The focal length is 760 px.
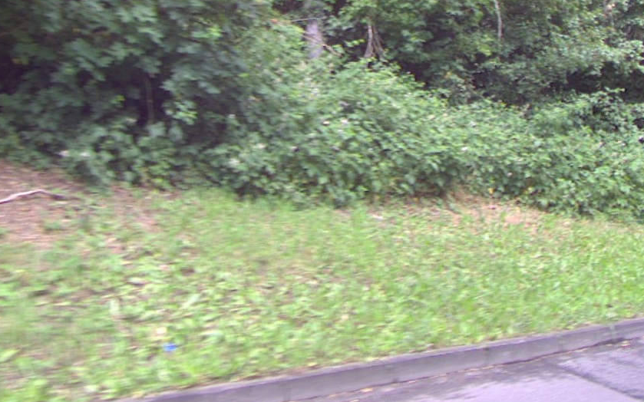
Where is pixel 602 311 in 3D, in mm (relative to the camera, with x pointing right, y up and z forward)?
(2646, -1016, 7742)

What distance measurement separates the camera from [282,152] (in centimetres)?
871

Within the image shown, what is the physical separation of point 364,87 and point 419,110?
5.66ft

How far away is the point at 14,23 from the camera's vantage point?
7677 mm

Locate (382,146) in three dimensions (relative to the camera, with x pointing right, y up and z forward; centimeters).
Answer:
(77, 69, 1012)

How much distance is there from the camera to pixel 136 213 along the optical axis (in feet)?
22.9

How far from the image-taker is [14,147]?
7471 mm

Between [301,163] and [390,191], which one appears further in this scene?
[390,191]

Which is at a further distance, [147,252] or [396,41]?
[396,41]

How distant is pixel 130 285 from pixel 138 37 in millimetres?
2842

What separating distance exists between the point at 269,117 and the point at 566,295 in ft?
11.9

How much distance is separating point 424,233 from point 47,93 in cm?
442

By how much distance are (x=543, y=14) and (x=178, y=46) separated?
399 inches

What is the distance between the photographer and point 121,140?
7.89m

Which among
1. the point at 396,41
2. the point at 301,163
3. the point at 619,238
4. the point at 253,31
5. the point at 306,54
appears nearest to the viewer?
the point at 301,163

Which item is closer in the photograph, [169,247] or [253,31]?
[169,247]

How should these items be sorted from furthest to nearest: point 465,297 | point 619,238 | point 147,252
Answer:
point 619,238
point 465,297
point 147,252

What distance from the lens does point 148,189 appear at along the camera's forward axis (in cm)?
759

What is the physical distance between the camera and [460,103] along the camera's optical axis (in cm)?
1201

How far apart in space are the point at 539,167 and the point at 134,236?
7.25 m

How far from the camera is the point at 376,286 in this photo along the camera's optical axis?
22.9 feet

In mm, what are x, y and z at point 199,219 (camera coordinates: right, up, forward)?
(-1173, -164, 7155)

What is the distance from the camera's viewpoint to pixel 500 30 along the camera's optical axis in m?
14.4
